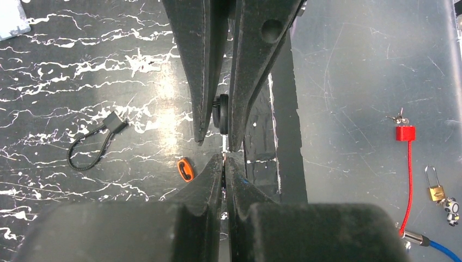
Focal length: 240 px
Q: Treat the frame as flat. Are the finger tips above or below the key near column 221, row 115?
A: below
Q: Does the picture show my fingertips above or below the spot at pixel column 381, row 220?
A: above
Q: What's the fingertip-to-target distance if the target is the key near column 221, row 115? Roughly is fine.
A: 3 centimeters
